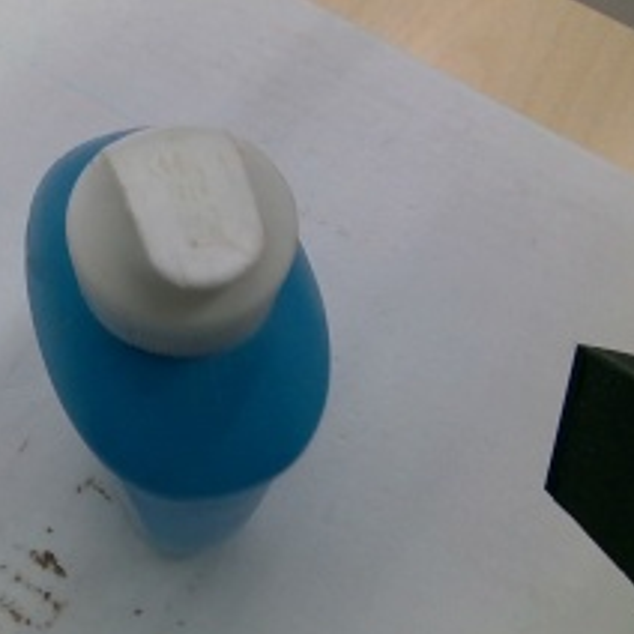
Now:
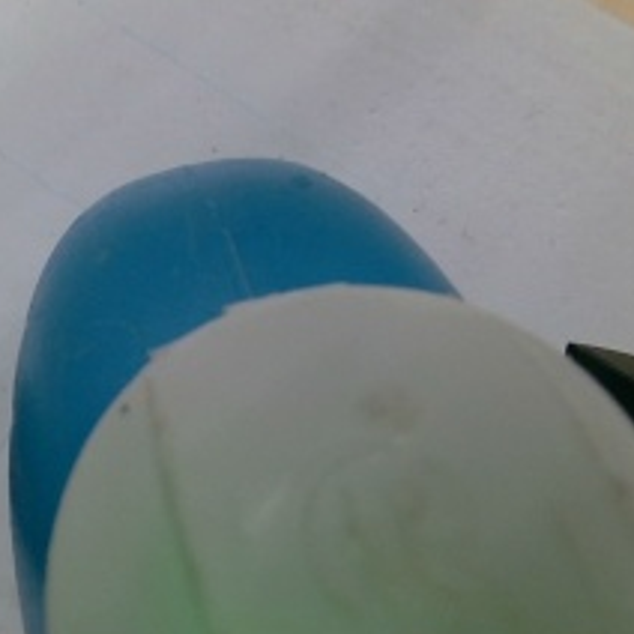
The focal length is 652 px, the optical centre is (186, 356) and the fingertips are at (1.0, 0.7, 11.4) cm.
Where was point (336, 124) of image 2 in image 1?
[239, 151]
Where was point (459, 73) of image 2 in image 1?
[330, 113]
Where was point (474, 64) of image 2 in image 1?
[341, 106]
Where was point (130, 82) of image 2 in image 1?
[76, 124]
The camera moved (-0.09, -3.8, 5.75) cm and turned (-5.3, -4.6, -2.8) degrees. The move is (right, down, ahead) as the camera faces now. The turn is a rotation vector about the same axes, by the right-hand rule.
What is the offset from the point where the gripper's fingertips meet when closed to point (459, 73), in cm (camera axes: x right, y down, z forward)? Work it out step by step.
Match in image 1: (330, 113)
Lens distortion: small
With the camera's turn undone = (330, 113) rotated by (5.3, 4.6, 2.8) degrees = (407, 44)
Shift in x = 407 - 459 = -52 px
Pixels from centre = 407 - 186 = 221 px
Depth = (focal length * move right - pixels from centre * move ahead) / shift = (652 * (-0.09) - 221 * 5.75) / (-52) = (-58.68 - 1270.75) / (-52) = -1329.43 / (-52) = 25.6 cm
Right of the camera = (x - centre x) * depth / focal length = (459 - 186) * 25.6 / 652 = 10.7 cm
Down from the camera = (y - centre y) * depth / focal length = (73 - 356) * 25.6 / 652 = -11.1 cm
Offset = (right, down, depth) - fingertips = (10.7, -11.1, 25.6) - (1.0, 0.7, 11.4) = (9.7, -11.8, 14.2) cm
Between the fingers? no
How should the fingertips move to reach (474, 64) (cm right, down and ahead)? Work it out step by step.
Match in image 1: (341, 106)
Lens distortion: small
With the camera's turn undone = (341, 106) rotated by (5.3, 4.6, 2.8) degrees = (420, 37)
Shift in x = 420 - 474 = -54 px
Pixels from centre = 420 - 186 = 234 px
Depth = (focal length * move right - pixels from centre * move ahead) / shift = (652 * (-0.09) - 234 * 5.75) / (-54) = (-58.68 - 1345.5) / (-54) = -1404.18 / (-54) = 26.0 cm
Right of the camera = (x - centre x) * depth / focal length = (474 - 186) * 26.0 / 652 = 11.5 cm
Down from the camera = (y - centre y) * depth / focal length = (64 - 356) * 26.0 / 652 = -11.6 cm
Offset = (right, down, depth) - fingertips = (11.5, -11.6, 26.0) - (1.0, 0.7, 11.4) = (10.5, -12.3, 14.6) cm
Between the fingers? no
